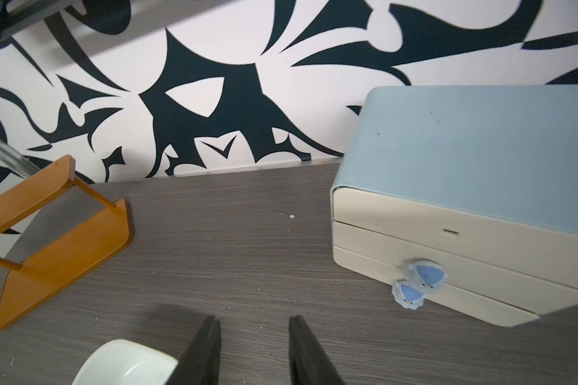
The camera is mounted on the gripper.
Prompt: Tell me the horizontal and vertical moves to align the end effector with the white storage box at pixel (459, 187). A rough figure will do. Say it as you would aloud.
Response: fourteen centimetres right; two centimetres up

Prompt: The white storage box: how far in front of the fingers, along the direction the hand points? A rough figure will do. Say it as you would aloud.
Response: eight centimetres

